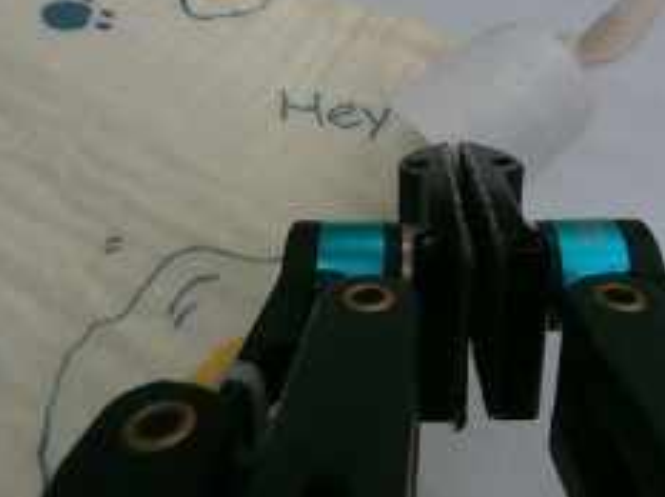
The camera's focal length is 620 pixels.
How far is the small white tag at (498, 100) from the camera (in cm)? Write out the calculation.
Actual span ~ 3.5 cm
Edge pixels: (458, 50), (547, 161)
Span in the image = sqrt((547 - 458)**2 + (161 - 50)**2) = 142 px
Distance from the camera = focal length * actual span / span in the image = 620 * 3.5 / 142 = 15.3 cm
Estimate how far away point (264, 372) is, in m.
0.071
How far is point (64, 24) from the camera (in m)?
0.188
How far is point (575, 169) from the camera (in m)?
0.165
